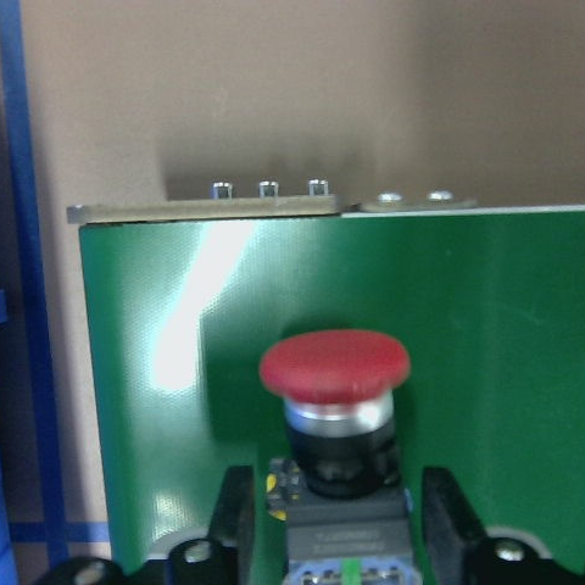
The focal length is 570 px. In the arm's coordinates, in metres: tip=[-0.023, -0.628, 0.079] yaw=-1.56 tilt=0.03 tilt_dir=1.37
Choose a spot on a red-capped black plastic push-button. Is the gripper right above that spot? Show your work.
Red-capped black plastic push-button: pixel (335, 367)
Spot straight below the gripper: (345, 497)
Error right in the image: about -0.004 m
Error up in the image: about 0.042 m
Image right, in the arm's axes = (cos(yaw), sin(yaw)) = (cos(-1.56), sin(-1.56)) = (0.011, -1.000)
Image up, in the arm's axes = (-sin(yaw), cos(yaw)) = (1.000, 0.011)
Move = error right * image right + error up * image up = -0.004 * (0.011, -1.000) + 0.042 * (1.000, 0.011) = (0.042, 0.004) m
Target = tip + move = (-0.023, -0.628) + (0.042, 0.004) = (0.019, -0.624) m
Length of the move = sqrt(0.042^2 + 0.004^2) = 0.042 m
Lined up (within 0.02 m)? 0.042 >= 0.02, so no
